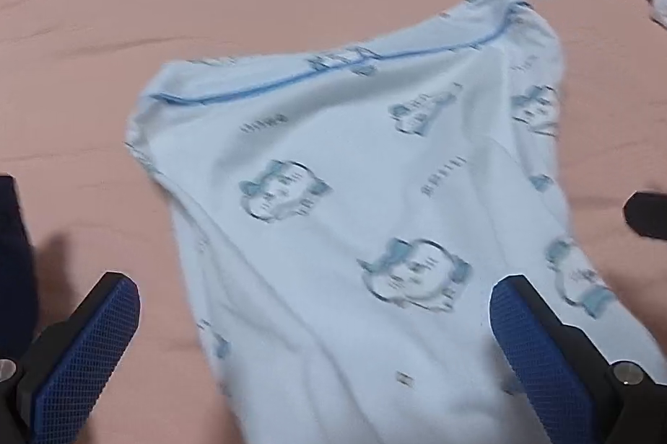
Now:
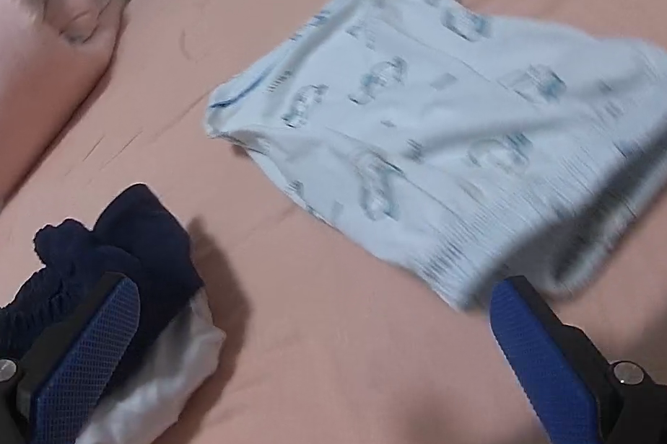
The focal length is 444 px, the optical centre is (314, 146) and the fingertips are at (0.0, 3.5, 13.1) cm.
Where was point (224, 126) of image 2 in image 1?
[158, 138]
